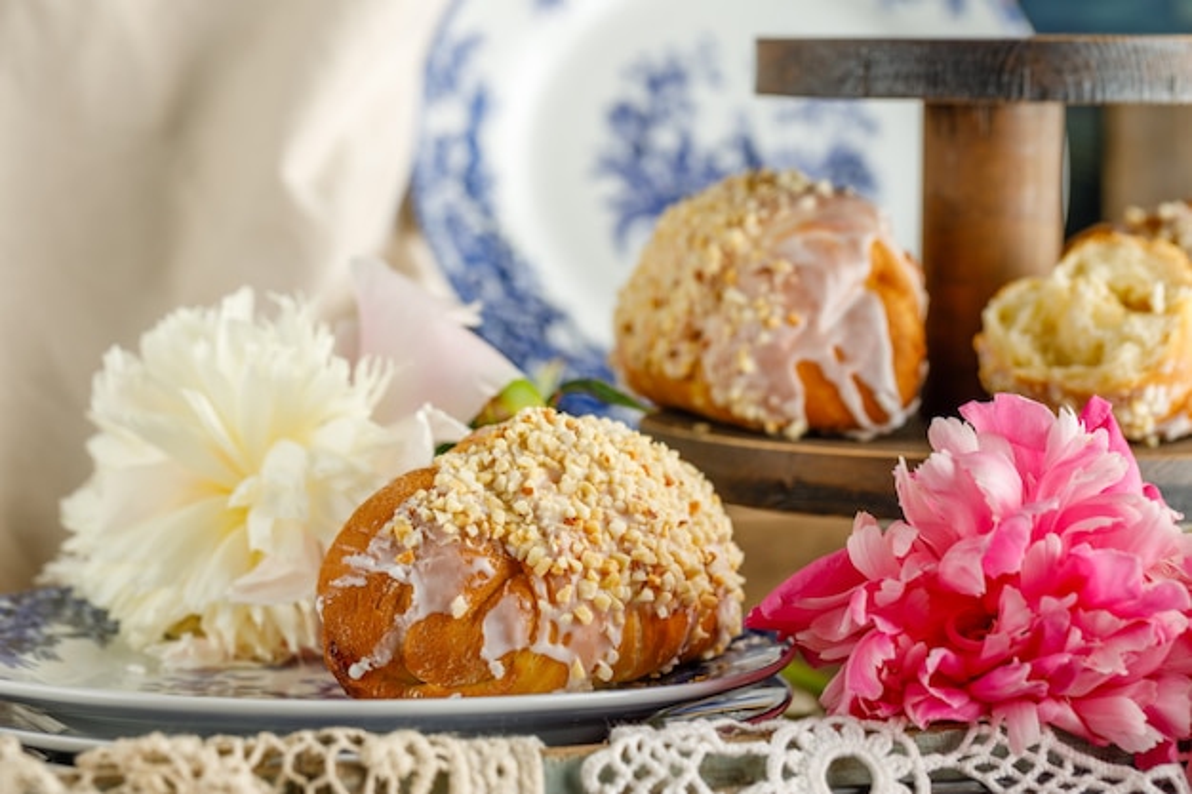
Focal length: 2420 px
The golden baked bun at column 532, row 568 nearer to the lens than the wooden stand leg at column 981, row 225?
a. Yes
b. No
a

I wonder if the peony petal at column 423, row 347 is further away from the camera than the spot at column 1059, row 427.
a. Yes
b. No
a

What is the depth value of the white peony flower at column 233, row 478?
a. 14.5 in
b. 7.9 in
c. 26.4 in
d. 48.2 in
c

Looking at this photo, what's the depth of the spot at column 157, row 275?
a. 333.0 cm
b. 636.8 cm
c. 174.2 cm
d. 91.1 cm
d

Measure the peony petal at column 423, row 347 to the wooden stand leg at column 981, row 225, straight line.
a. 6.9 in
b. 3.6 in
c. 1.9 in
a

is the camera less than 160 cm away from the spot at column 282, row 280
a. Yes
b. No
a

